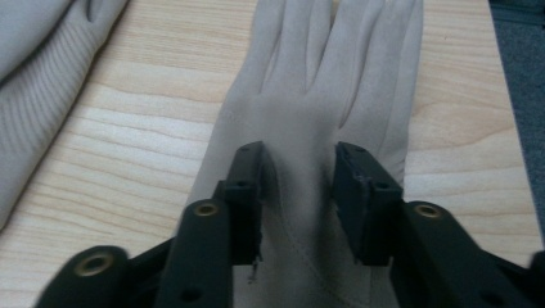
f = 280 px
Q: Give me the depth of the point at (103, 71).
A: approximately 5.8 inches
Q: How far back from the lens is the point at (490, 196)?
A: approximately 4.4 inches
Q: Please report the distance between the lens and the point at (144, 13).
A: approximately 6.5 inches
